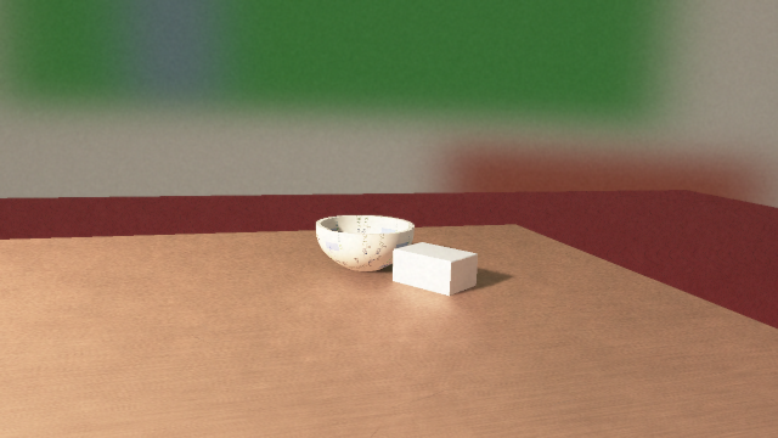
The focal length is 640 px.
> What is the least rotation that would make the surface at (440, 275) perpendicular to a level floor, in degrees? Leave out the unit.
0
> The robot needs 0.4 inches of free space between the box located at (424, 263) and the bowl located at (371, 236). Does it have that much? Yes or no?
no
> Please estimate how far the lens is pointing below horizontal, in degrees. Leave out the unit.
11
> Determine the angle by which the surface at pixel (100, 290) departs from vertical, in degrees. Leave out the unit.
90
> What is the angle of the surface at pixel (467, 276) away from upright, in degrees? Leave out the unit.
0
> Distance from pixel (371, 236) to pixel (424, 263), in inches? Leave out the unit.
2.3
